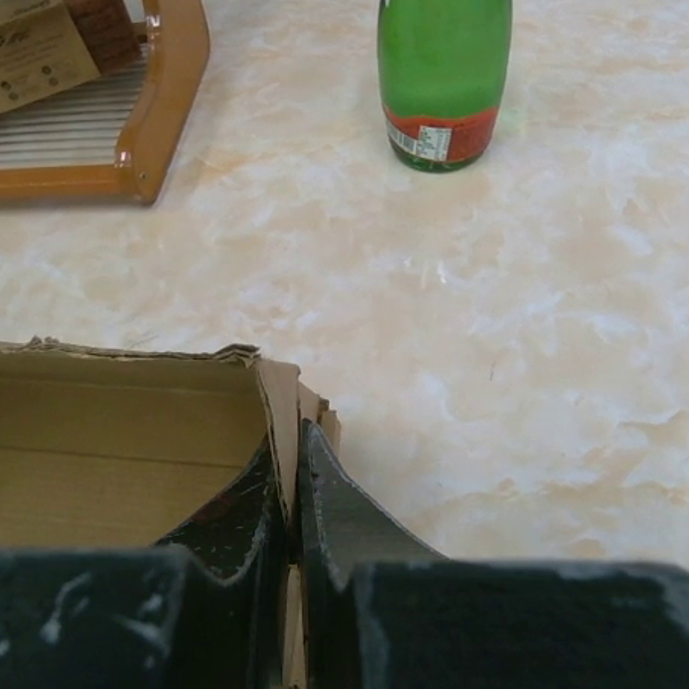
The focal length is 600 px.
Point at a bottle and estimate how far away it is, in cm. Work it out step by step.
Pixel: (442, 37)
Edges: (380, 79), (504, 79)
Size in pixels = 504 - 380 = 124 px
True size ~ 6.4 cm
Depth = focal length * true size / size in pixels = 600 * 6.4 / 124 = 31.0 cm
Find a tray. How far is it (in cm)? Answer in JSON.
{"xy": [102, 138], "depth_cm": 40.7}
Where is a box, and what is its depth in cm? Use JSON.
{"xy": [44, 442], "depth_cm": 26.0}
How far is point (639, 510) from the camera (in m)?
0.226
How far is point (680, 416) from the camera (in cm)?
24.5
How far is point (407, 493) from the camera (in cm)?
24.2
